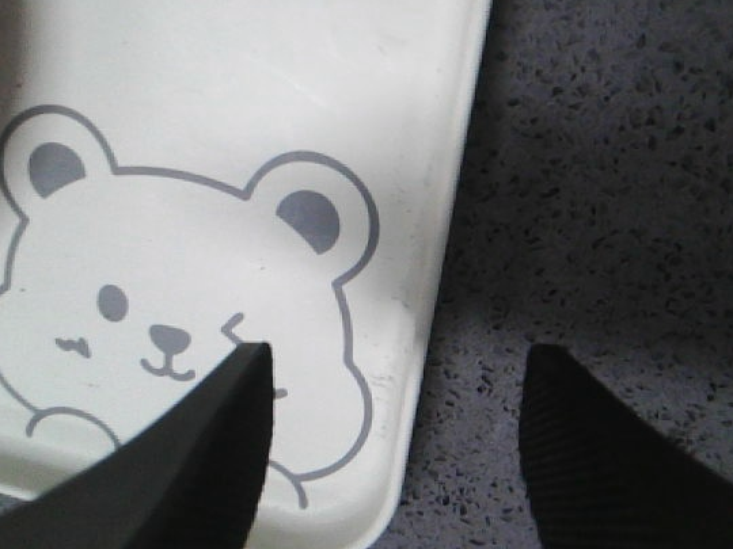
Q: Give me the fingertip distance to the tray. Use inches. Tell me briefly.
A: From the end effector fingertips to the tray it is 3.5 in.
